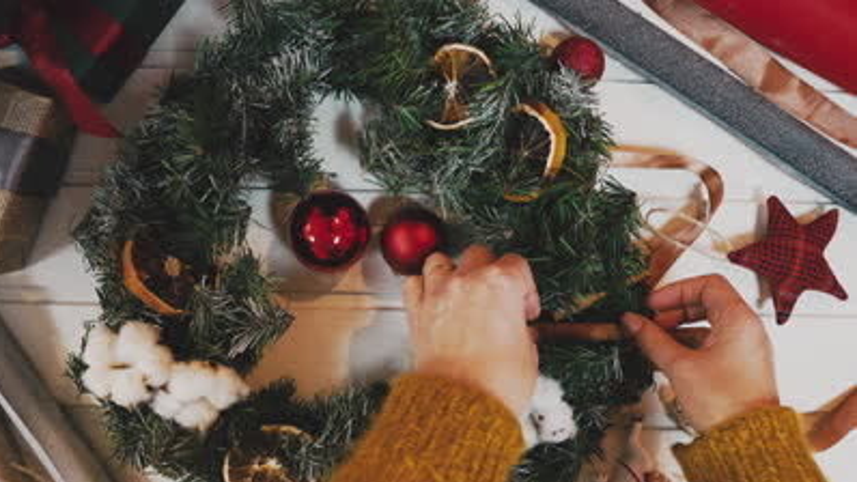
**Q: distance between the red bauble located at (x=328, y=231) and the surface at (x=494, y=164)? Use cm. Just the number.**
12.6

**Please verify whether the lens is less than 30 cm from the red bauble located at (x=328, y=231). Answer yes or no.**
no

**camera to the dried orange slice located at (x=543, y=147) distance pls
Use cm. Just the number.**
60.1

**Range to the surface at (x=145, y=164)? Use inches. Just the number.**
25.0

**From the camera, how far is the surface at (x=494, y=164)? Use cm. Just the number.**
61.3

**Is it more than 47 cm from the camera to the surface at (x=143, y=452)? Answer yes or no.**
yes

